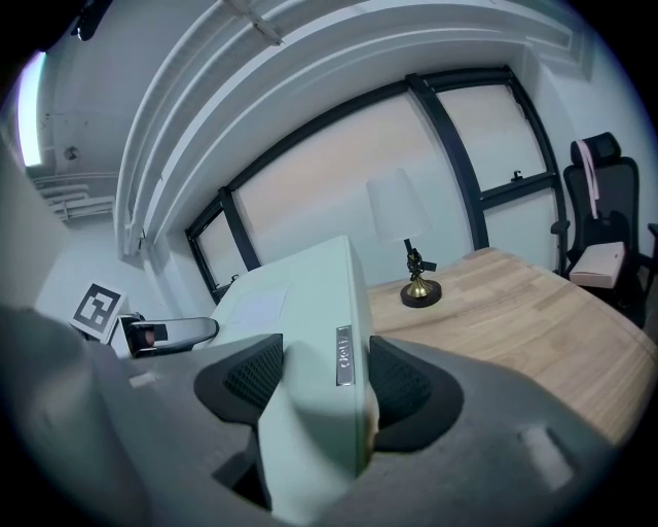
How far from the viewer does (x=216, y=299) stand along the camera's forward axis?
1617 millimetres

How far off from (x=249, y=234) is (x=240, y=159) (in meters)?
0.59

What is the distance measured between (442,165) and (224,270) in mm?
2024

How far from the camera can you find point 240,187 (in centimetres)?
112.6

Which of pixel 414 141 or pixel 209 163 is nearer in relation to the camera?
pixel 414 141

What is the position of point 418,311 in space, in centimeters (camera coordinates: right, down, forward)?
(24.7, 13.6, 38.0)

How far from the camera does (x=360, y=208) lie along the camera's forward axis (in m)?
0.90

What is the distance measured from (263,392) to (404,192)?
1.325 feet

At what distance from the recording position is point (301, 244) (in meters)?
1.09

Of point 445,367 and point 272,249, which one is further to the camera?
point 272,249

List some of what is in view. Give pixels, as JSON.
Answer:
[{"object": "lamp", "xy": [407, 241]}]

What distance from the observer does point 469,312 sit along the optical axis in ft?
0.92

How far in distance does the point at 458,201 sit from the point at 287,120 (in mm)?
1093

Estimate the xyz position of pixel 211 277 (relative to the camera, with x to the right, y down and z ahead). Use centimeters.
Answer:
(-138.7, 18.6, 159.0)

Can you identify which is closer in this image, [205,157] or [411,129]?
[411,129]

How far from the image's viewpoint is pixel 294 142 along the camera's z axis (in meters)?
0.87

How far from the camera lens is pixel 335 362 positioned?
0.08 meters

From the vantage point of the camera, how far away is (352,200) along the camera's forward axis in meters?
0.90
